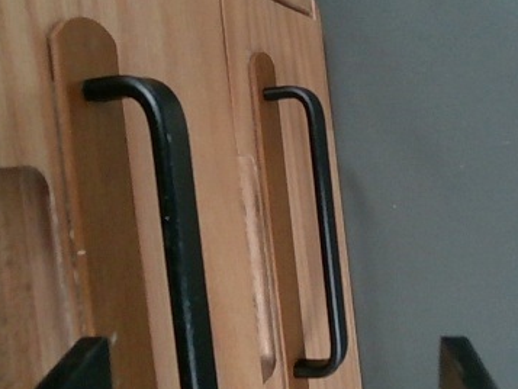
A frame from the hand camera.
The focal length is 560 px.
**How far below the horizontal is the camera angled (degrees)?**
63

